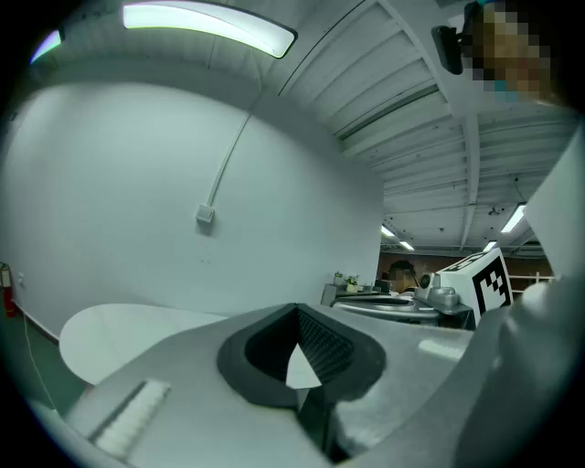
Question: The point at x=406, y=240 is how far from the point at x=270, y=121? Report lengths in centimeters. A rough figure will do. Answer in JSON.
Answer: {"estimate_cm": 473}

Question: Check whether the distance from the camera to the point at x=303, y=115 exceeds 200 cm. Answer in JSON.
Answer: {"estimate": false}

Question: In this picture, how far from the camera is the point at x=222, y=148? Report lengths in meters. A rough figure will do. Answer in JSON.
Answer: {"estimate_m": 0.74}

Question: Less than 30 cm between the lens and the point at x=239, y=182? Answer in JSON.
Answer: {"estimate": false}

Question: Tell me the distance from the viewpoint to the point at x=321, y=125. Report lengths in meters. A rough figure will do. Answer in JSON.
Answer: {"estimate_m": 1.17}

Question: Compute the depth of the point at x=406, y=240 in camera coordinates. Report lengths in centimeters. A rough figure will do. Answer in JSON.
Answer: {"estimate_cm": 361}

